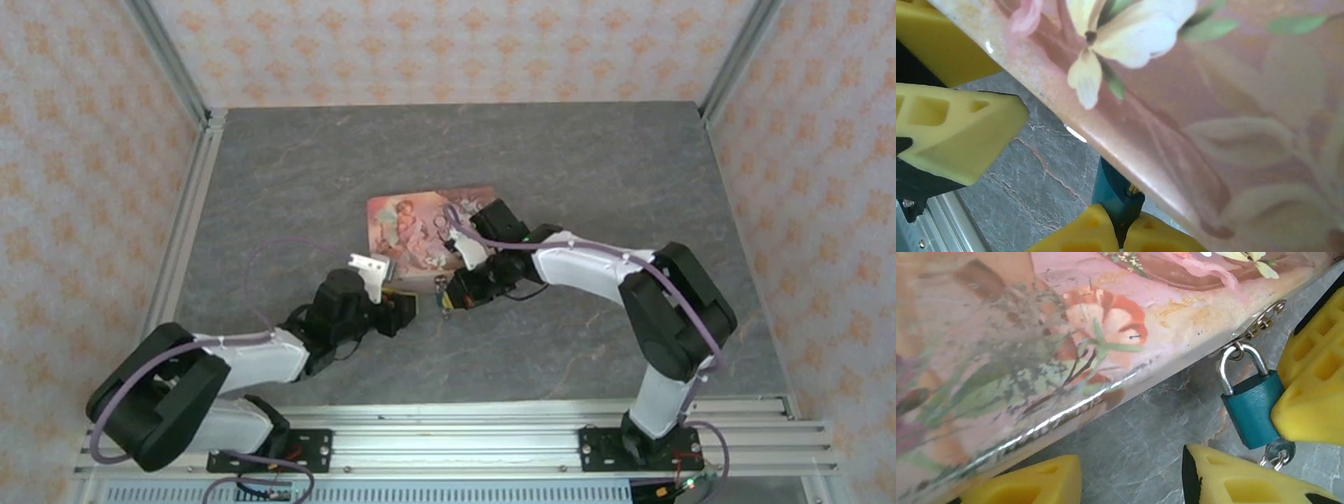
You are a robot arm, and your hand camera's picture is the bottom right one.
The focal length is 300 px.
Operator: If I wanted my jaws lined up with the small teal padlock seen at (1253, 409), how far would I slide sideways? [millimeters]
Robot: 48mm right.
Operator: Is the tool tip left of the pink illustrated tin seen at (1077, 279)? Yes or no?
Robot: No.
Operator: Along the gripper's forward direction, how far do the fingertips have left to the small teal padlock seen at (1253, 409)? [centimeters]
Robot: 2.9cm.
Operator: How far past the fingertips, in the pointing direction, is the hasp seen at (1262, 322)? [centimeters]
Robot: 2.8cm.
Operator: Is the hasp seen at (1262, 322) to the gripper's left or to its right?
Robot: Right.
